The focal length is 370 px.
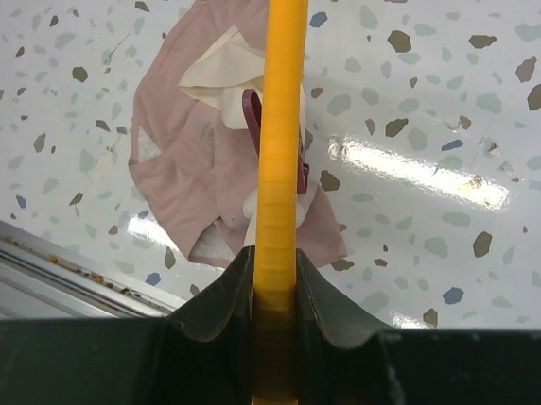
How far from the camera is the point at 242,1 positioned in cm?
33.4

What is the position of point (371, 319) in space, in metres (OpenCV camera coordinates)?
(0.022, 0.026, 0.080)

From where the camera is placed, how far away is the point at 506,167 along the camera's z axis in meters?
0.281

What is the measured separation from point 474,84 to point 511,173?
0.247 ft

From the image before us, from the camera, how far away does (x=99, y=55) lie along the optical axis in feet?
1.204

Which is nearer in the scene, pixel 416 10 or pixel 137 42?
pixel 416 10

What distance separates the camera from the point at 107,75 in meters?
0.364

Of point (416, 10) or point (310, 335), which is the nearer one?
point (310, 335)

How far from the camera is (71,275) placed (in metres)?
0.364

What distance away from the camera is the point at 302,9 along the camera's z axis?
0.112 metres

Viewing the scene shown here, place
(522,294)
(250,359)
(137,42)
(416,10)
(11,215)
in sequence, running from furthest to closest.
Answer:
(11,215) > (137,42) > (416,10) > (522,294) > (250,359)

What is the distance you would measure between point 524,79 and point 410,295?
7.45 inches

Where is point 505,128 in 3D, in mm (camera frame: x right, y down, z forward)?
(182, -57, 283)

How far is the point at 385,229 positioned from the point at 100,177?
268mm

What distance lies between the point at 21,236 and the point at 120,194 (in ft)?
0.401

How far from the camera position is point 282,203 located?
100 millimetres

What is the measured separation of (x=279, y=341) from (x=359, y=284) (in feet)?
0.718

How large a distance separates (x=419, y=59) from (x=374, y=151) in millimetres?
82

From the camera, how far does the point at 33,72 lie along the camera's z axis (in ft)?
1.260

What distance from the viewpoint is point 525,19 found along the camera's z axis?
0.930ft

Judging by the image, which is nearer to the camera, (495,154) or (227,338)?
(227,338)

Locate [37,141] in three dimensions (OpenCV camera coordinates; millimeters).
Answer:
(-236, -62, 379)

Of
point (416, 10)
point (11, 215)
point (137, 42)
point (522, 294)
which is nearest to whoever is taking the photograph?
point (522, 294)
